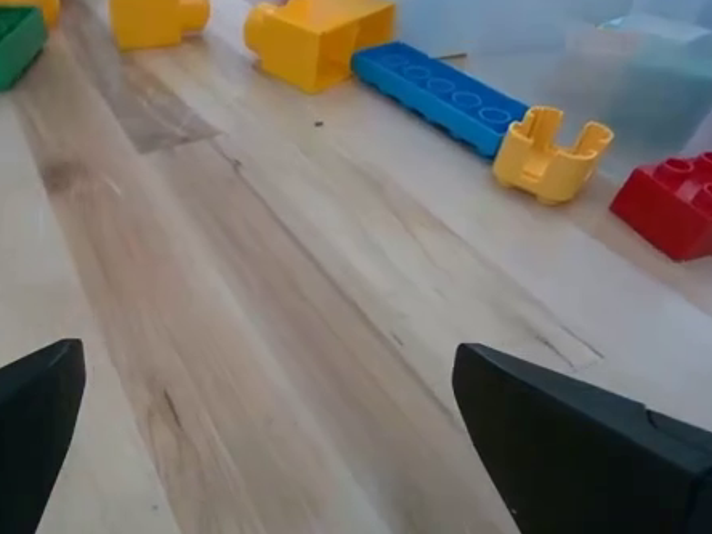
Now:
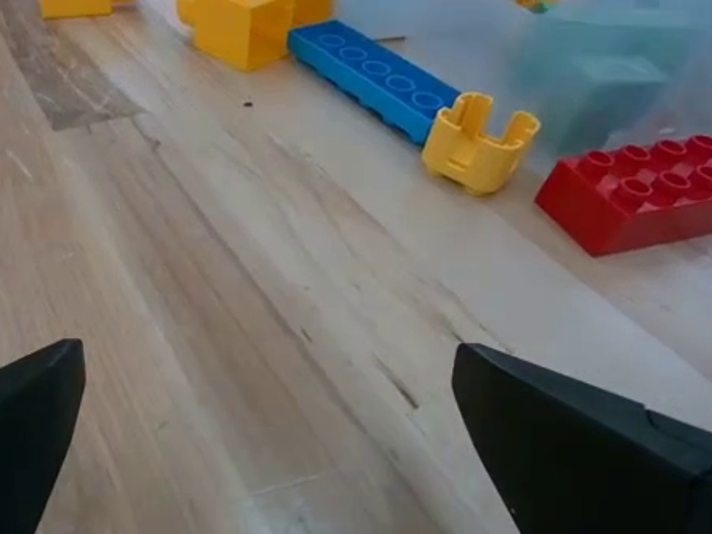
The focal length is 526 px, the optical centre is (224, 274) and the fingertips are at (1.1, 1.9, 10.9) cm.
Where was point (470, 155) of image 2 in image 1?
[543, 166]
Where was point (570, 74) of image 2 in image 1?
[639, 83]
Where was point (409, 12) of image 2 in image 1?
[471, 29]
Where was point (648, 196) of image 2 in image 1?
out of view
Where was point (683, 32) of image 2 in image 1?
out of view
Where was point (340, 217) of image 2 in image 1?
[417, 227]
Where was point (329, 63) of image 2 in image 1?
[394, 82]
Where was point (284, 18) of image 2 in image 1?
[349, 41]
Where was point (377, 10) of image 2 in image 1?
[436, 29]
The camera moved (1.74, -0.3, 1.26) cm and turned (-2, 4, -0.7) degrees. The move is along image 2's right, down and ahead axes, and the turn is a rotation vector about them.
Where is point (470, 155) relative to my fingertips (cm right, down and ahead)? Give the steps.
Match in image 1: (543, 166)
Lens distortion: small
Without the rotation = (543, 166) rotated by (2, -4, 0.7) degrees = (498, 155)
Disparity in x = 498 - 470 = 28 px
Pixels from centre = 498 - 224 = 274 px
Depth = (focal length × move right - pixels from centre × move ahead) / disparity = (526 × 1.74 - 274 × 1.26) / 28 = (915.24 - 345.24) / 28 = 570 / 28 = 20.4 cm
Right of the camera = (x - centre x) × depth / focal length = (470 - 224) × 20.4 / 526 = 9.5 cm
Down from the camera = (y - centre y) × depth / focal length = (155 - 274) × 20.4 / 526 = -4.6 cm
Offset = (right, down, depth) - fingertips = (9.5, -4.6, 20.4) - (1.1, 1.9, 10.9) = (8.4, -6.5, 9.5) cm
Between the fingers? no
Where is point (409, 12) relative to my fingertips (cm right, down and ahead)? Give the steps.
Match in image 1: (471, 29)
Lens distortion: small
Without the rotation = (471, 29) rotated by (2, -4, 0.7) degrees = (434, 17)
Disparity in x = 434 - 409 = 25 px
Pixels from centre = 434 - 224 = 210 px
Depth = (focal length × move right - pixels from centre × move ahead) / disparity = (526 × 1.74 - 210 × 1.26) / 25 = (915.24 - 264.6) / 25 = 650.64 / 25 = 26.0 cm
Right of the camera ≈ 9.2 cm
Down from the camera ≈ -13.1 cm
Offset = (right, down, depth) - fingertips = (9.2, -13.1, 26.0) - (1.1, 1.9, 10.9) = (8.1, -15.0, 15.1) cm
Between the fingers? no
